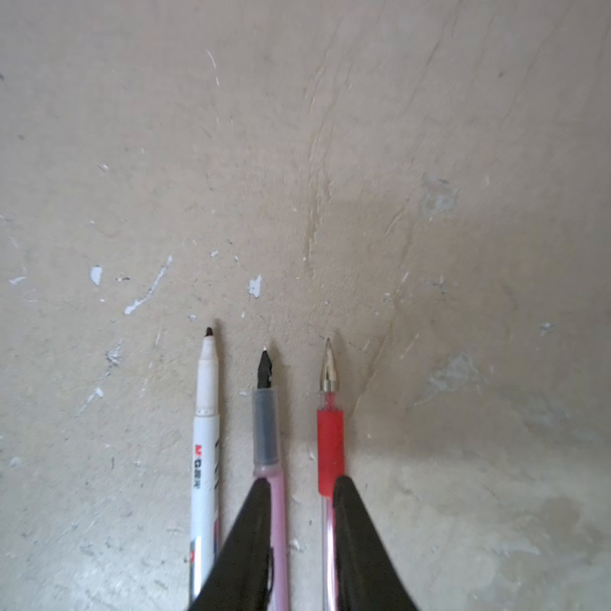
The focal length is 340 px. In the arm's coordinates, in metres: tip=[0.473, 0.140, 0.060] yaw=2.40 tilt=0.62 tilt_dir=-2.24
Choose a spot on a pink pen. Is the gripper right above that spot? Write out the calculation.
Pink pen: pixel (267, 427)
Going straight down, the gripper lands at: (305, 458)
Offset right in the picture ≈ -0.014 m
Offset up in the picture ≈ 0.012 m
Picture right, in the arm's axes = (cos(yaw), sin(yaw)) = (cos(2.40), sin(2.40)) = (-0.737, 0.675)
Picture up, in the arm's axes = (-sin(yaw), cos(yaw)) = (-0.675, -0.737)
Move = offset right × picture right + offset up × picture up = -0.014 × (-0.737, 0.675) + 0.012 × (-0.675, -0.737) = (0.002, -0.018) m
New position = tip + move = (0.473, 0.140) + (0.002, -0.018) = (0.475, 0.122) m
Distance to move = √(0.002² + (-0.018)²) = 0.018 m
Lined up (within 0.02 m)? 0.018 < 0.02, so yes
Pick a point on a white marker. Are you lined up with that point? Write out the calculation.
White marker: pixel (205, 423)
Going straight down, the gripper lands at: (305, 458)
Offset right in the picture ≈ -0.038 m
Offset up in the picture ≈ 0.013 m
Picture right, in the arm's axes = (cos(yaw), sin(yaw)) = (cos(2.40), sin(2.40)) = (-0.737, 0.675)
Picture up, in the arm's axes = (-sin(yaw), cos(yaw)) = (-0.675, -0.737)
Move = offset right × picture right + offset up × picture up = -0.038 × (-0.737, 0.675) + 0.013 × (-0.675, -0.737) = (0.019, -0.035) m
New position = tip + move = (0.473, 0.140) + (0.019, -0.035) = (0.492, 0.105) m
Distance to move = √(0.019² + (-0.035)²) = 0.040 m
Lined up (within 0.02 m)? 0.040 ≥ 0.02, so no
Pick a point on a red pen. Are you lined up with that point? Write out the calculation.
Red pen: pixel (331, 433)
Going straight down, the gripper lands at: (305, 458)
Offset right in the picture ≈ 0.011 m
Offset up in the picture ≈ 0.010 m
Picture right, in the arm's axes = (cos(yaw), sin(yaw)) = (cos(2.40), sin(2.40)) = (-0.737, 0.675)
Picture up, in the arm's axes = (-sin(yaw), cos(yaw)) = (-0.675, -0.737)
Move = offset right × picture right + offset up × picture up = 0.011 × (-0.737, 0.675) + 0.010 × (-0.675, -0.737) = (-0.015, 0.000) m
New position = tip + move = (0.473, 0.140) + (-0.015, 0.000) = (0.458, 0.140) m
Distance to move = √((-0.015)² + 0.000²) = 0.015 m
Lined up (within 0.02 m)? 0.015 < 0.02, so yes
